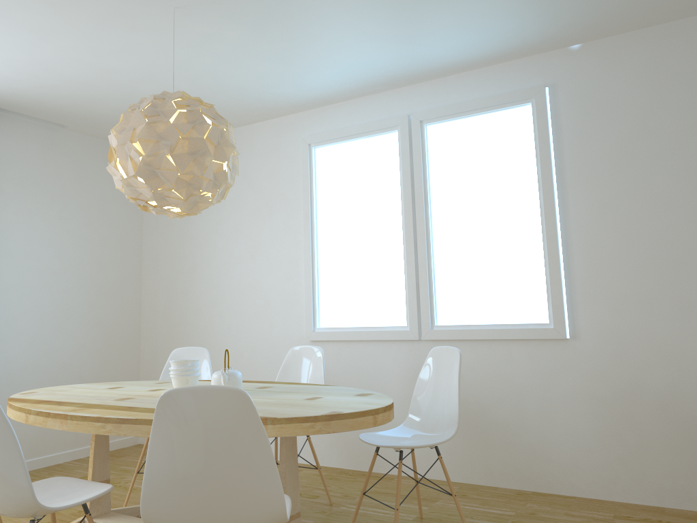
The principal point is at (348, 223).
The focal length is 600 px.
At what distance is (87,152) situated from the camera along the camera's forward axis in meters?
5.25

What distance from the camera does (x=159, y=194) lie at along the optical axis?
9.24ft

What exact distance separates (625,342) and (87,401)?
2.87 m

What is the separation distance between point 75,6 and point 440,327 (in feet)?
9.37

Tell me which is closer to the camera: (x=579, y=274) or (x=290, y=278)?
(x=579, y=274)

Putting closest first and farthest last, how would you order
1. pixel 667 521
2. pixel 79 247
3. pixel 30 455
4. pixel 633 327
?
1. pixel 667 521
2. pixel 633 327
3. pixel 30 455
4. pixel 79 247

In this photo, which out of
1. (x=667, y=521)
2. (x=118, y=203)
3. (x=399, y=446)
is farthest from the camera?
(x=118, y=203)

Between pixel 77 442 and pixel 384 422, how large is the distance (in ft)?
11.8

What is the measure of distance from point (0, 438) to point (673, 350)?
3.22m

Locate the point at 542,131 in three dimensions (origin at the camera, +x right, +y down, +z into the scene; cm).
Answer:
(121, -57, 377)

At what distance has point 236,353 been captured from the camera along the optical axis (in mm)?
4917

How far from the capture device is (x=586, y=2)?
324 centimetres

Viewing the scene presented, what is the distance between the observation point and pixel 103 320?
17.1 ft

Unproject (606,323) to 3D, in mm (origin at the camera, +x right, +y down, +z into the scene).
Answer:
(1501, 579, 3500)

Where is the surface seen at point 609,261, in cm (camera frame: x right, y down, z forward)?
(153, 22, 353)

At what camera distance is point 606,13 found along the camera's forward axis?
11.1ft

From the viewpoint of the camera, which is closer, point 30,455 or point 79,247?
point 30,455

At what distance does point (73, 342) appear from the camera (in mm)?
4950

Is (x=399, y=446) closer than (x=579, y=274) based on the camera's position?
Yes

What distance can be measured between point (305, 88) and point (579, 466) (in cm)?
302

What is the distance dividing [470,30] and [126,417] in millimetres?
2733

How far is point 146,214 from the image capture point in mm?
5675

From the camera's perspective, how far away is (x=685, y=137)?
11.1 feet
